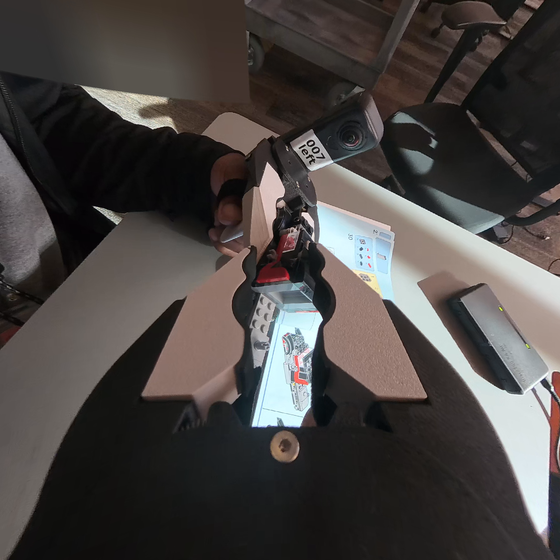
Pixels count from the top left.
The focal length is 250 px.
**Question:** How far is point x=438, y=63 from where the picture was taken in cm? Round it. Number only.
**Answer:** 205

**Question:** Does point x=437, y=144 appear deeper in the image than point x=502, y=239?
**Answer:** no

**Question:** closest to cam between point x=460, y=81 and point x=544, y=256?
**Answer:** point x=544, y=256

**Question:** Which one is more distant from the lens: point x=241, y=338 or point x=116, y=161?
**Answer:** point x=116, y=161

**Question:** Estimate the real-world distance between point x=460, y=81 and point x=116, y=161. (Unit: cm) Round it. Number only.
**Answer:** 286

